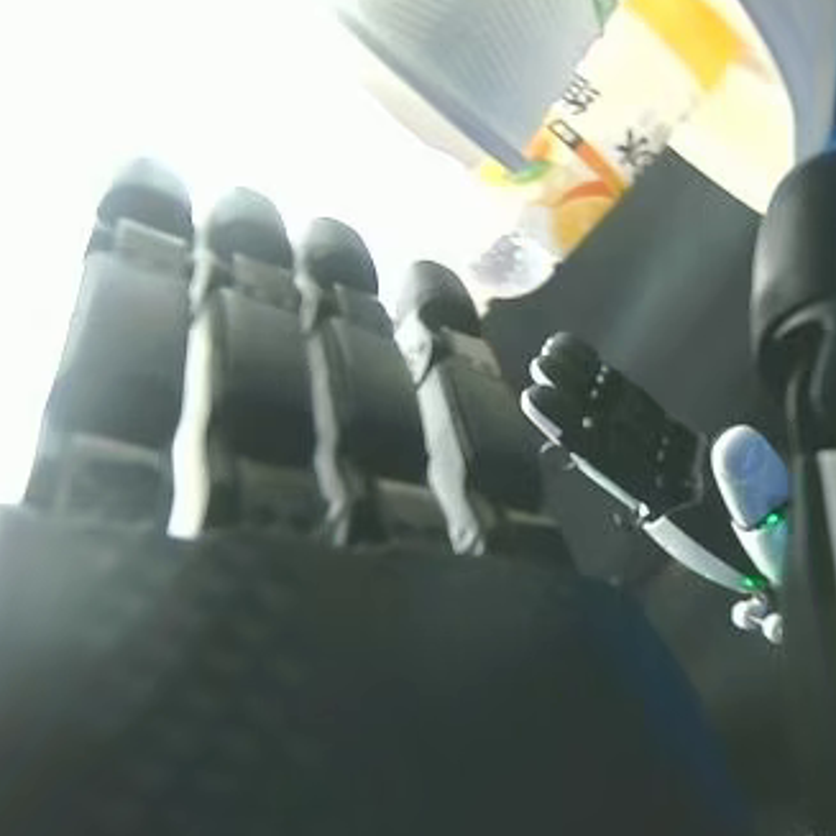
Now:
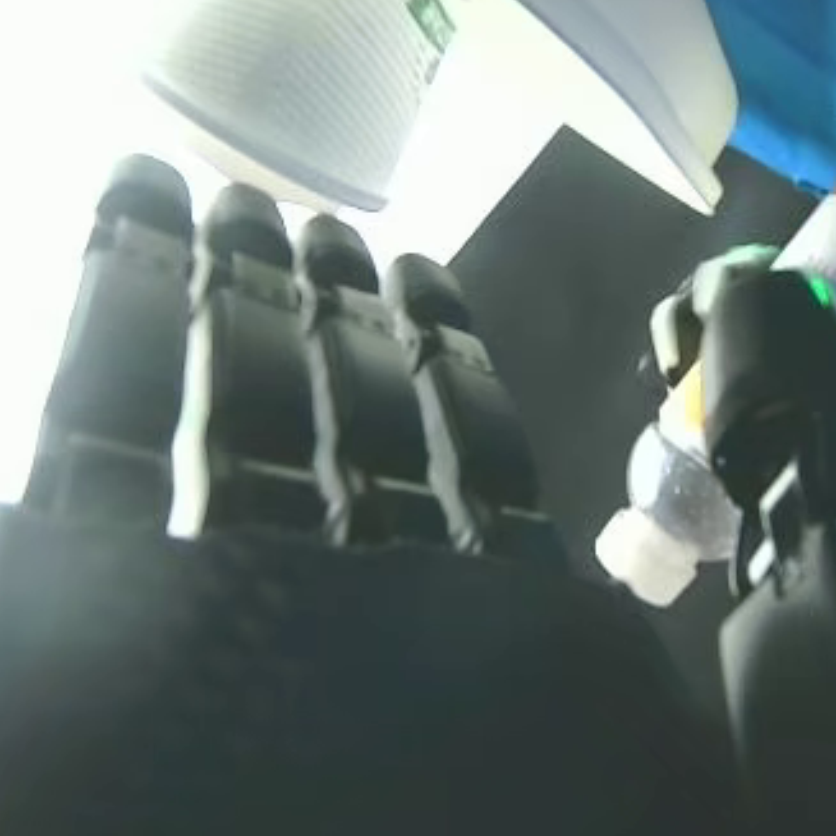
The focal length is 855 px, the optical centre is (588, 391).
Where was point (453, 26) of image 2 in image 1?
[614, 10]
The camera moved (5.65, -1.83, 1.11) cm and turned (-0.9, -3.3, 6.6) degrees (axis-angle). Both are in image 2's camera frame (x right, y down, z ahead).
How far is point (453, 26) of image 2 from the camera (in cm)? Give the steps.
Match in image 1: (614, 10)
Lens distortion: small
Corrected for the turn = (614, 10) rotated by (0.9, 3.3, -6.6) degrees = (618, -10)
Parallax in x = 618 - 453 = 165 px
Pixels from centre = 618 - 588 = 30 px
Depth = (focal length * move right - pixels from centre * move ahead) / parallax = (855 * 5.65 - 30 * 1.11) / 165 = (4830.75 - 33.3) / 165 = 4797.45 / 165 = 29.1 cm
